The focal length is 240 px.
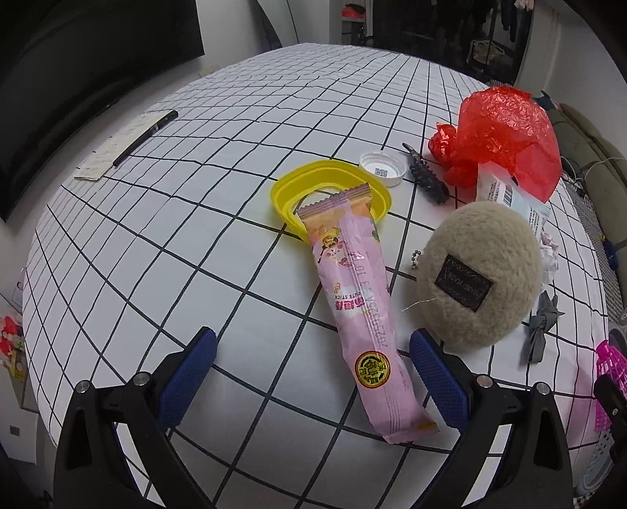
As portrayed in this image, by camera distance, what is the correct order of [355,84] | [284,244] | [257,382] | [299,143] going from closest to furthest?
1. [257,382]
2. [284,244]
3. [299,143]
4. [355,84]

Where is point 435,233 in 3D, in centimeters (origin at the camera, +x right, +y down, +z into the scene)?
(5.9, -1.4, 10.6)

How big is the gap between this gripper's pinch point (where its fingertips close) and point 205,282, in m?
0.07

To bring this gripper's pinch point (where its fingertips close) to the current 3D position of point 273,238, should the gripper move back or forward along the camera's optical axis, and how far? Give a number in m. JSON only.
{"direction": "forward", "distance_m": 0.027}

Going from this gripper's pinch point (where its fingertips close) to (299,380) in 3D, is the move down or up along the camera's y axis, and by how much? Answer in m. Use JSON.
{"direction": "down", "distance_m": 0.025}

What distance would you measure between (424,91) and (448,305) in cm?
45.5

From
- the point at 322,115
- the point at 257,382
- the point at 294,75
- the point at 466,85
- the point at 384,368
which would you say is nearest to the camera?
the point at 384,368

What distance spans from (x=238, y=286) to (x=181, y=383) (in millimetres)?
74

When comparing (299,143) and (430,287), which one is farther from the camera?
(299,143)

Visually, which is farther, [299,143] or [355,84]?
[355,84]

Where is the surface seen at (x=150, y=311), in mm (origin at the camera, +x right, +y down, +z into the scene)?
(-107, 32, 129)

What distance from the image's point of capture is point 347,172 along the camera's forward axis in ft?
0.57

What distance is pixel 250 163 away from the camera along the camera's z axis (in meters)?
0.20

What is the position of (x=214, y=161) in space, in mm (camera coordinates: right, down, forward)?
(-98, -100, 208)

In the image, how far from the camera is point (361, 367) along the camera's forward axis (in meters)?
0.09

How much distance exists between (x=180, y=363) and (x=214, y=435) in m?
0.05

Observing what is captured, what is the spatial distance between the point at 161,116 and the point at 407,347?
1.486 feet

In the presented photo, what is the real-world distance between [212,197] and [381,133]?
0.619 ft

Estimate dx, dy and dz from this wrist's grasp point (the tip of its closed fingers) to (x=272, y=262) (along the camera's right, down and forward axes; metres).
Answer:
(-0.025, -0.035, 0.017)

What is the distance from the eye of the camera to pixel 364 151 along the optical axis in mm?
211

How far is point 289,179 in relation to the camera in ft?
0.55

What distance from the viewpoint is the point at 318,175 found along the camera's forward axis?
17.7 cm

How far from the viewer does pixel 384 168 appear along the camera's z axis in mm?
195

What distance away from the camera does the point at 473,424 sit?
0.146ft

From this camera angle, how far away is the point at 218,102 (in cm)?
30.8

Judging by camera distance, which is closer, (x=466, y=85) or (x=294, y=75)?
(x=294, y=75)

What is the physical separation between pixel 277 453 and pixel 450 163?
0.23m
